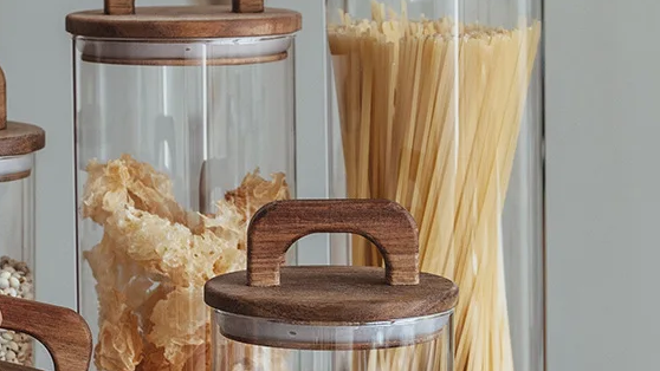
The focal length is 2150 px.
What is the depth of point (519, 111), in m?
0.979
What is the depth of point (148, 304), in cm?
98.4
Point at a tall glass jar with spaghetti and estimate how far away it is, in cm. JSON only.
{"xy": [457, 158], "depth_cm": 96.7}
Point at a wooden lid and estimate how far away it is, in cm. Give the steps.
Location: (331, 280)
Endpoints: (206, 285), (452, 282)
Size in the image = sqrt((452 - 206)^2 + (285 - 282)^2) = 246 px
Actual size: about 10.1 cm
Distance from the camera = focal length * actual size / size in the image = 2150 * 10.1 / 246 = 88.3 cm
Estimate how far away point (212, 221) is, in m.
0.987
